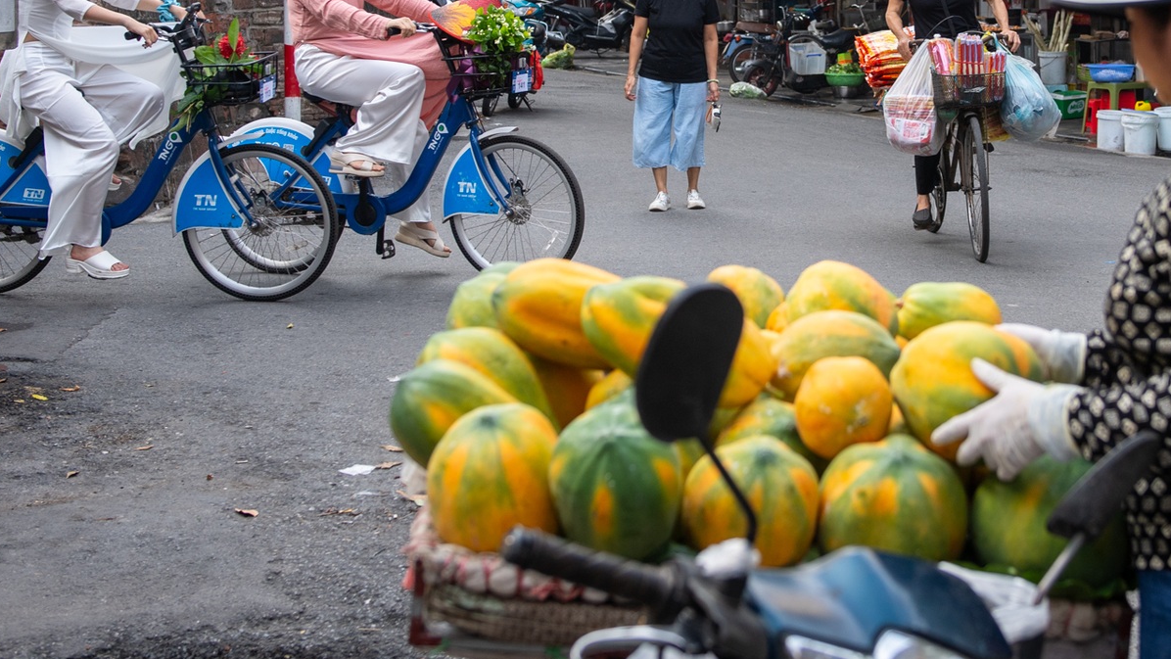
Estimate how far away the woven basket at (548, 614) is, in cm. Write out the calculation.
Opposite edges: (422, 597), (642, 622)
Real size: about 27.2 cm
Size in the image = sqrt((642 - 422)^2 + (622 - 597)^2) = 221 px
Focal length: about 1710 px
Distance from the camera = focal length * real size / size in the image = 1710 * 27.2 / 221 = 210.5 cm
